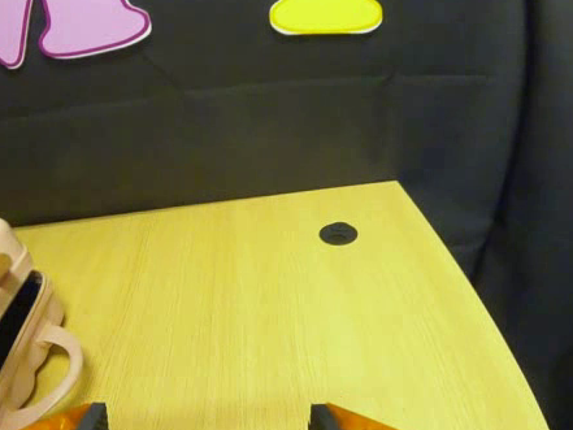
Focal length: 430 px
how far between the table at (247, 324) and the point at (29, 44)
494 millimeters
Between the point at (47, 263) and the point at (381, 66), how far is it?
627 millimeters
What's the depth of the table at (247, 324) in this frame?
460 millimeters
